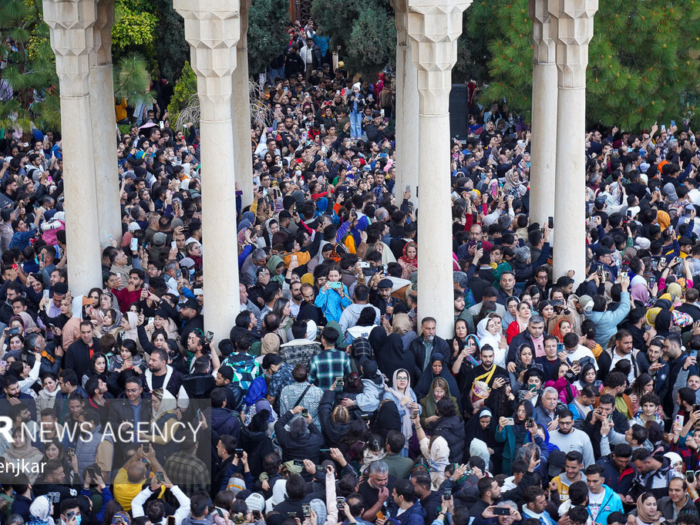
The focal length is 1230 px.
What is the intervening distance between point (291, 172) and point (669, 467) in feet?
38.1

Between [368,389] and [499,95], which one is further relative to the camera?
[499,95]

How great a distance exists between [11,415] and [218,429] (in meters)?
1.99

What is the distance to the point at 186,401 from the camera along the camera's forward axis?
11.7m

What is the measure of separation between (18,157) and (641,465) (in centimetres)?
1385

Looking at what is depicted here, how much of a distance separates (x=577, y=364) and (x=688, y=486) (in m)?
2.42

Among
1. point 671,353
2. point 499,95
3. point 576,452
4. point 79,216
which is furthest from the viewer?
point 499,95

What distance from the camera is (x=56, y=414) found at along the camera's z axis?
1145cm

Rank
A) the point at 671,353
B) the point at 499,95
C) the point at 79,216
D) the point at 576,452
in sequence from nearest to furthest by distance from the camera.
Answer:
the point at 576,452 → the point at 671,353 → the point at 79,216 → the point at 499,95

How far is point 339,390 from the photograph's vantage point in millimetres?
11957

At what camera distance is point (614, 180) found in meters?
19.4

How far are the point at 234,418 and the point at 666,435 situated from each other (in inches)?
151

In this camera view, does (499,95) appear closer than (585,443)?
No

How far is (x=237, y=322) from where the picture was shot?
1301 cm

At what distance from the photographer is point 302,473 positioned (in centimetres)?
1092

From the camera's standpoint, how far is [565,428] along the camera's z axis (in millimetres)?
10678

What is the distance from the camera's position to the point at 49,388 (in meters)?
11.7

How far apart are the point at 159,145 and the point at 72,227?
25.6 feet

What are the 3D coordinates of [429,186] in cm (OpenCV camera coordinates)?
(86, -82, 1341)

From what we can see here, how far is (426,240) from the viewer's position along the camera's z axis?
13.5 m

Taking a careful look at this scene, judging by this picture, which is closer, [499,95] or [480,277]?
[480,277]

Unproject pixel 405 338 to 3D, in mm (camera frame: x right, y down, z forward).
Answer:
(585, 810, 13105)

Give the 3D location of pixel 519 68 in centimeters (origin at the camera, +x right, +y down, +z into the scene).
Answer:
(310, -355, 2248)
